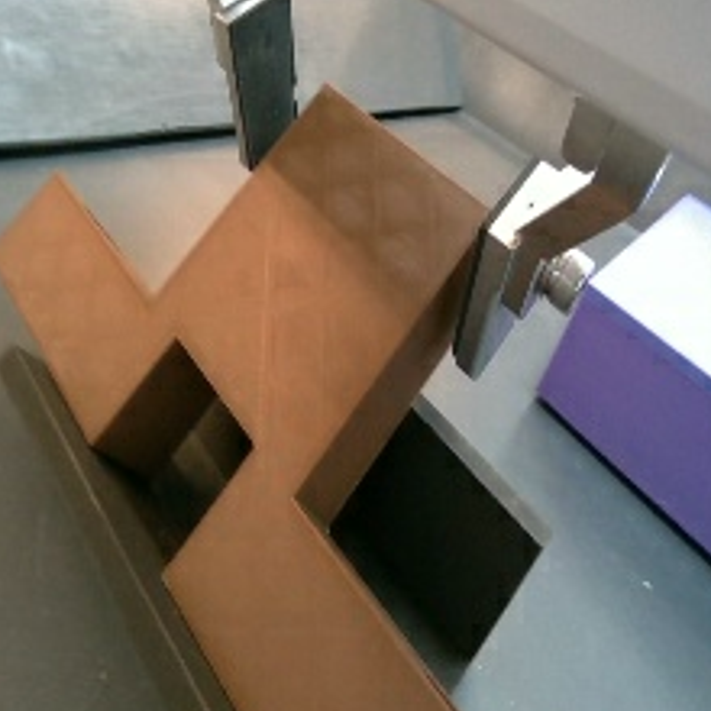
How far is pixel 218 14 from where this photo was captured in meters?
0.137

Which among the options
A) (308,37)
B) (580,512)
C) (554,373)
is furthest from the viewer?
(308,37)

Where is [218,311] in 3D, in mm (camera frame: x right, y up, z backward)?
(-37, 9, -133)

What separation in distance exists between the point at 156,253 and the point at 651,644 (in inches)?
9.26

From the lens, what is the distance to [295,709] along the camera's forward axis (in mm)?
98

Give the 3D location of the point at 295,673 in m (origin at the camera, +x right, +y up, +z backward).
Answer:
(-0.012, -0.047, -0.100)

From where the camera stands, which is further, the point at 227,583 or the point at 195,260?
the point at 195,260

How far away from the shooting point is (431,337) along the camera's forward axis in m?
0.137

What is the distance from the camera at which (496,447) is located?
0.226 metres

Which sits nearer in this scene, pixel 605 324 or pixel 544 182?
pixel 544 182

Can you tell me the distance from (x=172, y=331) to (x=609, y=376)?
190 mm

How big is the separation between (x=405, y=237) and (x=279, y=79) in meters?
0.060

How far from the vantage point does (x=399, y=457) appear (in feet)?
0.490

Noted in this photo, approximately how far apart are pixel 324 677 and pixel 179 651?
2.8cm

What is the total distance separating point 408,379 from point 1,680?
0.114 metres

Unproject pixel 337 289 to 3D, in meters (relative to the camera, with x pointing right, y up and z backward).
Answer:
(-0.005, 0.013, -0.133)

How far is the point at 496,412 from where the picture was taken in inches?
9.49

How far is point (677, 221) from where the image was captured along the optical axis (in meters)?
0.331

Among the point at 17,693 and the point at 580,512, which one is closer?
the point at 17,693

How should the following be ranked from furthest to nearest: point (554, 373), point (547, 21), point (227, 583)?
point (554, 373)
point (227, 583)
point (547, 21)

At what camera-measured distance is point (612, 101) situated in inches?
2.61

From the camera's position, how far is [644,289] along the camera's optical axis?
9.46 inches

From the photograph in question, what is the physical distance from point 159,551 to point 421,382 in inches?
3.03
